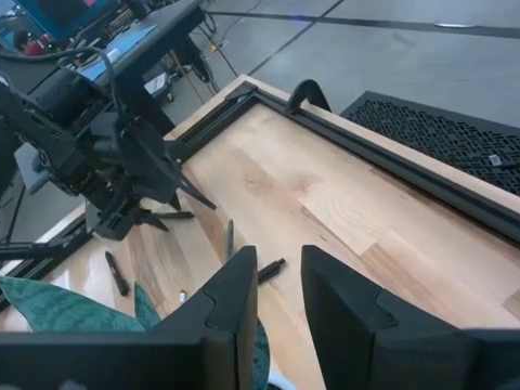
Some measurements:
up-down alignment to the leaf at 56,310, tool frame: Down: 6.9 cm.
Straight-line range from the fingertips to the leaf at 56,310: 14.6 cm.
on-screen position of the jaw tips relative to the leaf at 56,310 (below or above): Above.
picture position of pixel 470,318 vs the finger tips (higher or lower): Lower.
